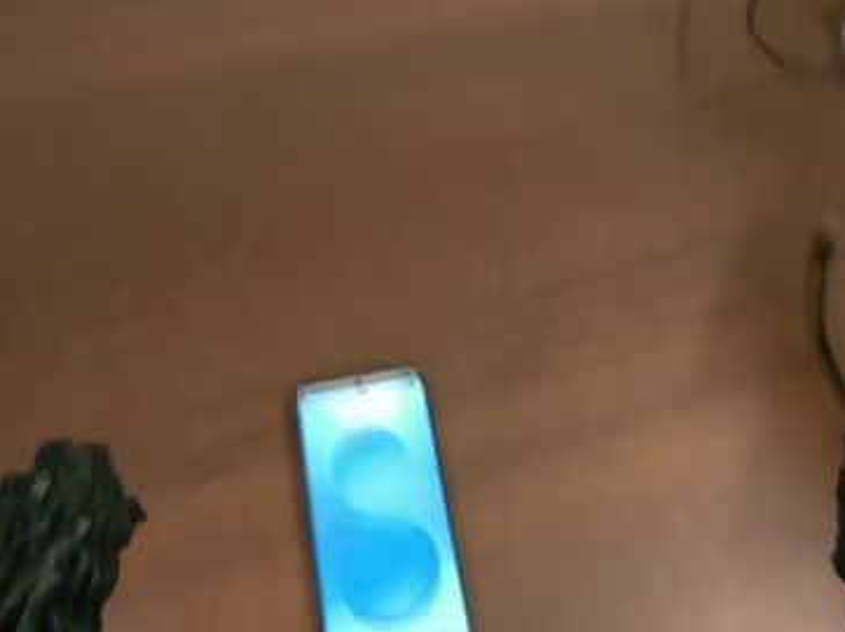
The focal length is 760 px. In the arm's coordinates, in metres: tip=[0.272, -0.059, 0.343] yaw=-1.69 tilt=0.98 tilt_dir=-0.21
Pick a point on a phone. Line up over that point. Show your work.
Phone: at (378, 502)
Going straight down, the gripper lands at: (387, 602)
Error right in the image ~ -0.009 m
Error up in the image ~ 0.049 m
Image right, in the arm's axes = (cos(yaw), sin(yaw)) = (cos(-1.69), sin(-1.69)) = (-0.119, -0.993)
Image up, in the arm's axes = (-sin(yaw), cos(yaw)) = (0.993, -0.119)
Move = error right * image right + error up * image up = -0.009 * (-0.119, -0.993) + 0.049 * (0.993, -0.119) = (0.050, 0.003) m
Target = tip + move = (0.272, -0.059) + (0.050, 0.003) = (0.322, -0.056) m
Length of the move = sqrt(0.050**2 + 0.003**2) = 0.050 m
Lined up to begin with (within 0.02 m)? 0.050 >= 0.02, so no
